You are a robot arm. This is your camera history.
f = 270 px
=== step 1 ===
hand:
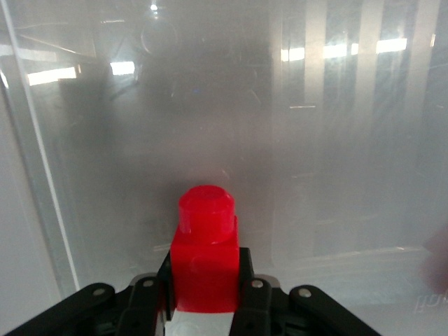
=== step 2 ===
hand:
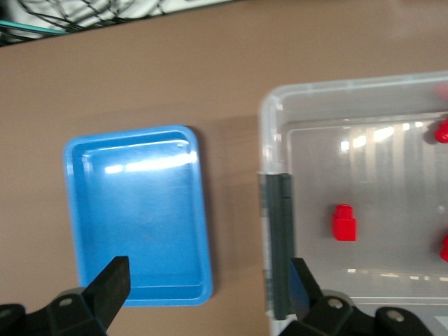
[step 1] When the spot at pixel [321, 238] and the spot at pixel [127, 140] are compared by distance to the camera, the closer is the spot at pixel [127, 140].
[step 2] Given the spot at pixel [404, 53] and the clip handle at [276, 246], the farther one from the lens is the spot at pixel [404, 53].
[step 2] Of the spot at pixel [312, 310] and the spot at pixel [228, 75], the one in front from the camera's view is the spot at pixel [312, 310].
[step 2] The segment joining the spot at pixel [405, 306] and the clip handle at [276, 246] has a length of 32.4 centimeters.
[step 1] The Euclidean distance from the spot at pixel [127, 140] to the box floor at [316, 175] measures 10.2 centimeters.
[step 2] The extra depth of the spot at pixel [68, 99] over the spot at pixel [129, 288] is 38.3 centimeters.
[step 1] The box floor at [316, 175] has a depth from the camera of 15.0 centimeters.
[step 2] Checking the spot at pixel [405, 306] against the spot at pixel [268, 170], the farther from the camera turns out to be the spot at pixel [405, 306].
